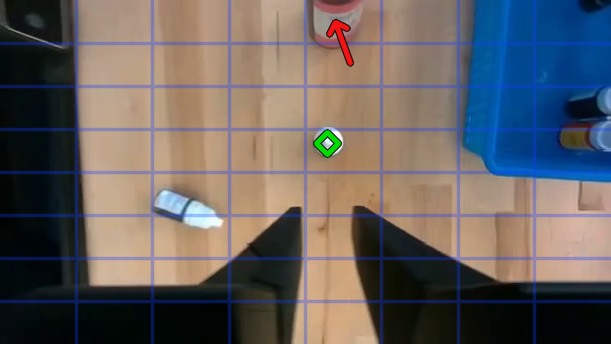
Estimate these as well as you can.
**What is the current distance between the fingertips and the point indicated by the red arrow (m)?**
The point indicated by the red arrow is 0.122 m away.

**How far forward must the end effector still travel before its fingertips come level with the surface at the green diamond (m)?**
0.120 m or so.

